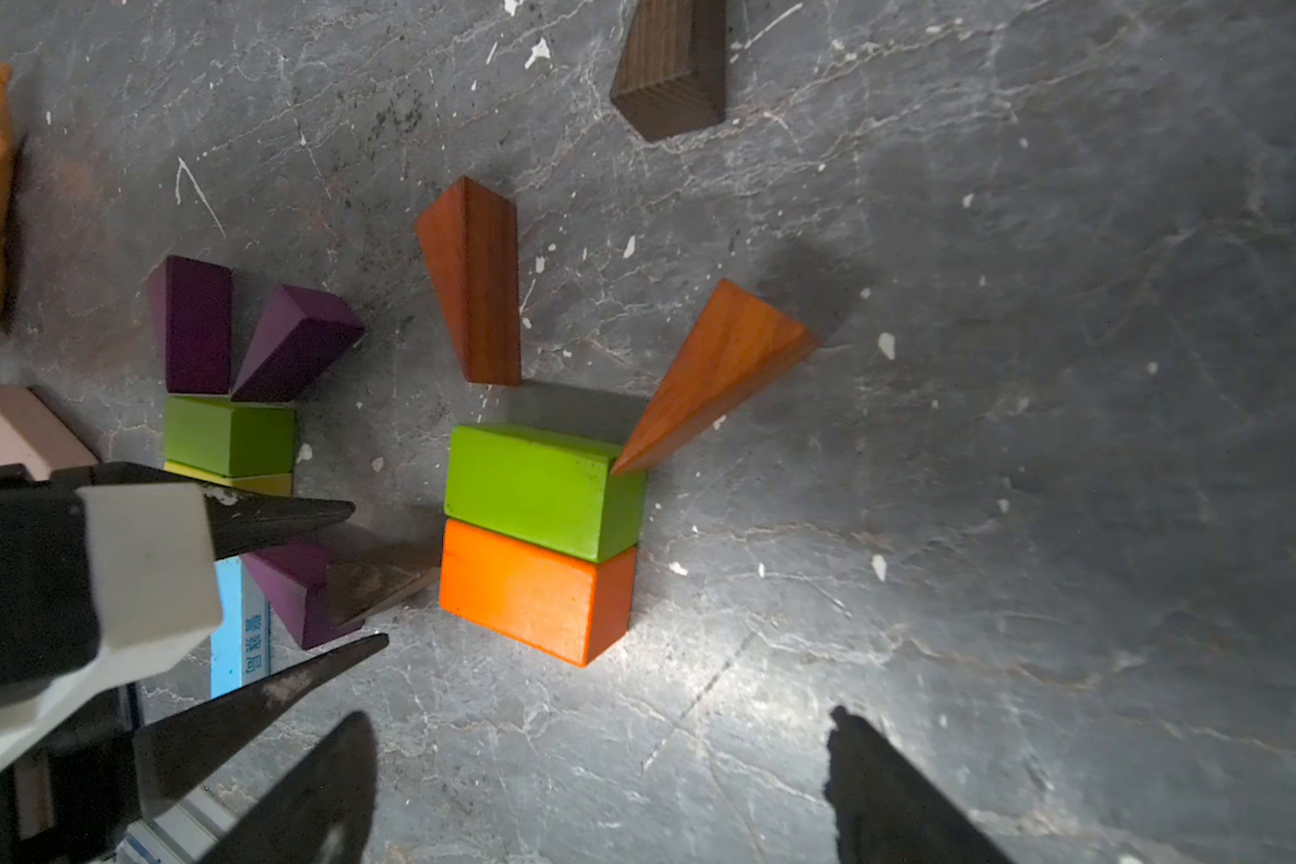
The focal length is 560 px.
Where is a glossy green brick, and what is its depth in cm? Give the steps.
Position in the image: (535, 488)
Edges: (448, 473), (643, 510)
Size in the image = sqrt((643 - 448)**2 + (510 - 473)**2) = 198 px
Real size ~ 6.6 cm
Depth = focal length * real size / size in the image = 560 * 6.6 / 198 = 18.7 cm
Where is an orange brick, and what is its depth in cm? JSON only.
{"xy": [527, 587], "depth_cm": 17.4}
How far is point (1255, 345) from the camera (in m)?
0.120
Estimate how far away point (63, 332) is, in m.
0.406
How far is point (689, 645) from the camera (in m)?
0.181
